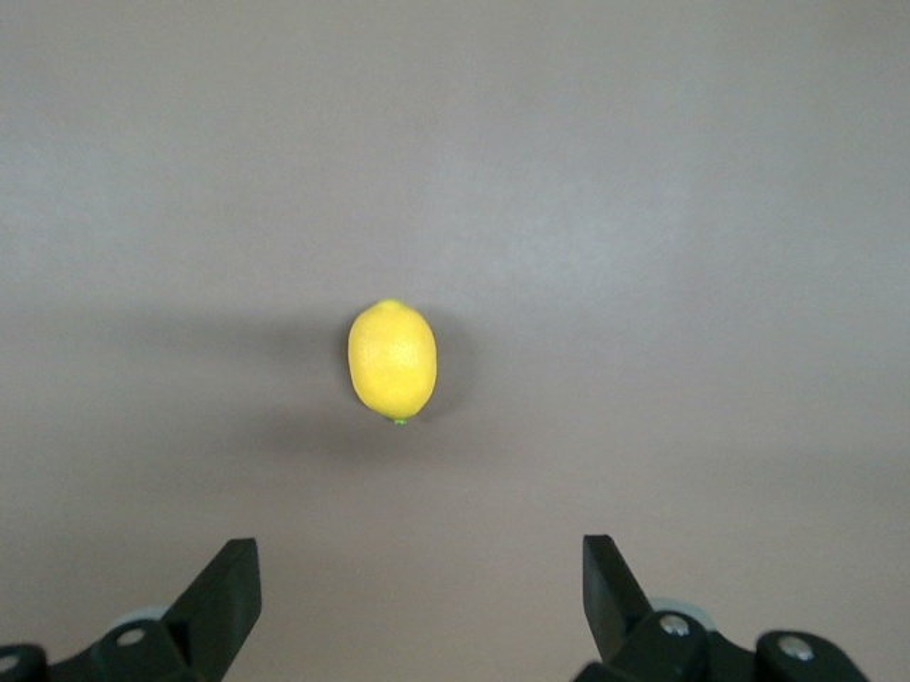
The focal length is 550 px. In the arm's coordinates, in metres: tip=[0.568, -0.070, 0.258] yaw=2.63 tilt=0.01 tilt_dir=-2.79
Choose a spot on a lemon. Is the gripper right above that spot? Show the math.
Lemon: at (390, 340)
Spot straight below the gripper: (439, 385)
Error right in the picture ≈ -0.031 m
Error up in the picture ≈ 0.040 m
Picture right, in the arm's axes = (cos(yaw), sin(yaw)) = (cos(2.63), sin(2.63)) = (-0.872, 0.490)
Picture up, in the arm's axes = (-sin(yaw), cos(yaw)) = (-0.490, -0.872)
Move = error right × picture right + error up × picture up = -0.031 × (-0.872, 0.490) + 0.040 × (-0.490, -0.872) = (0.007, -0.050) m
Goal = tip + move = (0.568, -0.070) + (0.007, -0.050) = (0.575, -0.120) m
Distance to move = √(0.007² + (-0.050)²) = 0.050 m
Lined up (within 0.02 m)? 0.050 ≥ 0.02, so no
